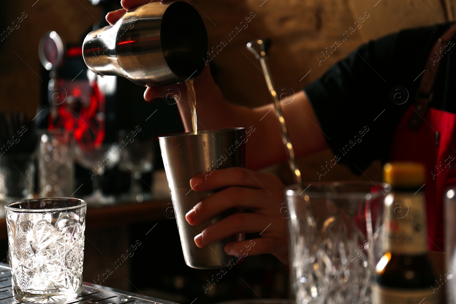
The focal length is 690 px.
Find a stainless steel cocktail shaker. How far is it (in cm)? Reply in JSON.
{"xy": [184, 199], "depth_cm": 78.8}
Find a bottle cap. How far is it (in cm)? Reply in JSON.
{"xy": [404, 174], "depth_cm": 59.2}
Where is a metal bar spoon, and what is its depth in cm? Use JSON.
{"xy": [263, 58], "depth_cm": 78.2}
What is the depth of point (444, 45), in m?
1.14
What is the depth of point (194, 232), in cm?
78.8
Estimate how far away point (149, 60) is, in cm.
85.0
